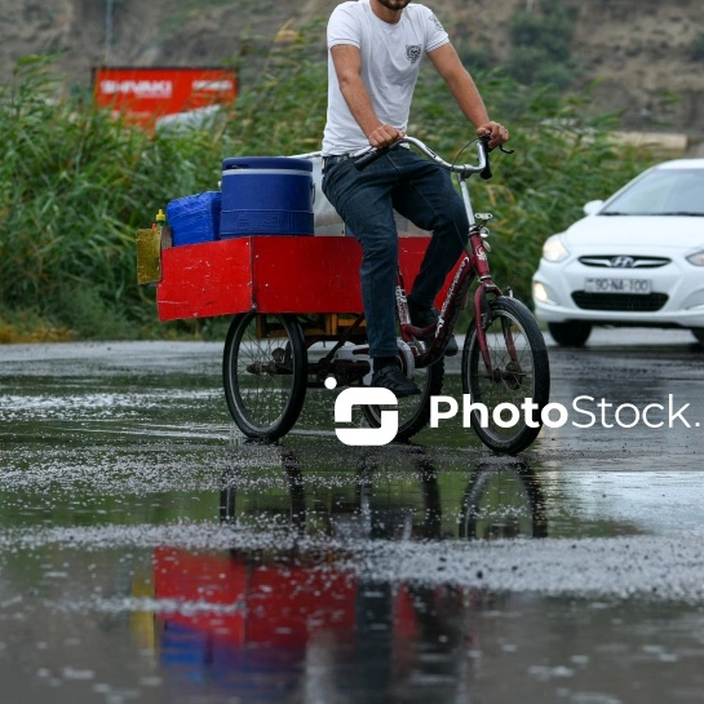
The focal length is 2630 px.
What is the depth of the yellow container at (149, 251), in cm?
1207.0
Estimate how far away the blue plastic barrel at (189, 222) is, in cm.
1159.4
